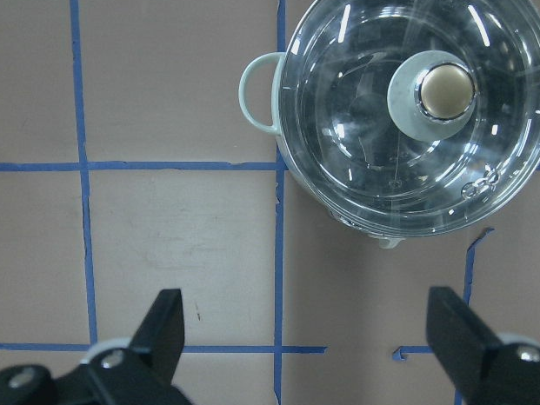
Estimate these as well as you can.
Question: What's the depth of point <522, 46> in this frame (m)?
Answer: 0.348 meters, roughly.

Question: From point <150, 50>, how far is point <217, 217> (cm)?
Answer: About 21.1 centimeters.

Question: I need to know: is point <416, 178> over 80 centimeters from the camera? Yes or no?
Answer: no

